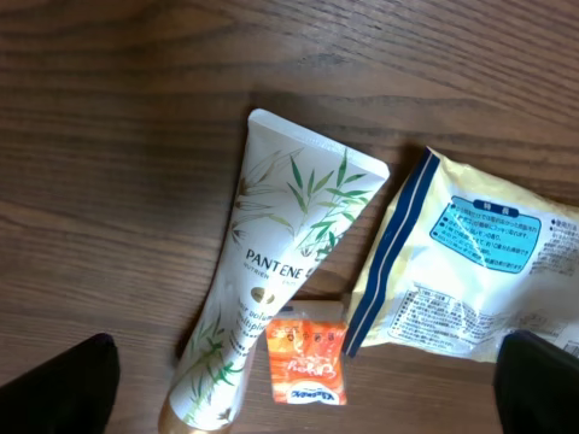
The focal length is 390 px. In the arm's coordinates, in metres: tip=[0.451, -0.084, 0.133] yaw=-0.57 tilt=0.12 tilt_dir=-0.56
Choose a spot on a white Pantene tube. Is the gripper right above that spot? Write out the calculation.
White Pantene tube: at (310, 181)
Where the gripper would land: (270, 188)
Offset right in the image ≈ 0.020 m
Offset up in the image ≈ 0.002 m
Image right, in the arm's axes = (cos(yaw), sin(yaw)) = (cos(-0.57), sin(-0.57)) = (0.842, -0.540)
Image up, in the arm's axes = (-sin(yaw), cos(yaw)) = (0.540, 0.842)
Move = offset right * image right + offset up * image up = 0.020 * (0.842, -0.540) + 0.002 * (0.540, 0.842) = (0.018, -0.009) m
Goal = tip + move = (0.451, -0.084) + (0.018, -0.009) = (0.469, -0.093) m
Length of the move = sqrt(0.018^2 + (-0.009)^2) = 0.02012 m
Lined up (within 0.02 m)? 0.02012 >= 0.02, so no
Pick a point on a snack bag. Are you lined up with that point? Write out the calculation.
Snack bag: at (495, 261)
Where the gripper would land: (270, 188)
Offset right in the image ≈ 0.125 m
Offset up in the image ≈ -0.046 m
Image right, in the arm's axes = (cos(yaw), sin(yaw)) = (cos(-0.57), sin(-0.57)) = (0.842, -0.540)
Image up, in the arm's axes = (-sin(yaw), cos(yaw)) = (0.540, 0.842)
Move = offset right * image right + offset up * image up = 0.125 * (0.842, -0.540) + (-0.046) * (0.540, 0.842) = (0.080, -0.106) m
Goal = tip + move = (0.451, -0.084) + (0.080, -0.106) = (0.531, -0.190) m
Length of the move = sqrt(0.080^2 + (-0.106)^2) = 0.133 m
Lined up (within 0.02 m)? 0.133 >= 0.02, so no
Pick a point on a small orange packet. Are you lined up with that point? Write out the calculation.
Small orange packet: at (306, 327)
Where the gripper would land: (270, 188)
Offset right in the image ≈ 0.020 m
Offset up in the image ≈ -0.094 m
Image right, in the arm's axes = (cos(yaw), sin(yaw)) = (cos(-0.57), sin(-0.57)) = (0.842, -0.540)
Image up, in the arm's axes = (-sin(yaw), cos(yaw)) = (0.540, 0.842)
Move = offset right * image right + offset up * image up = 0.020 * (0.842, -0.540) + (-0.094) * (0.540, 0.842) = (-0.034, -0.090) m
Goal = tip + move = (0.451, -0.084) + (-0.034, -0.090) = (0.417, -0.174) m
Length of the move = sqrt((-0.034)^2 + (-0.090)^2) = 0.096 m
Lined up (within 0.02 m)? 0.096 >= 0.02, so no
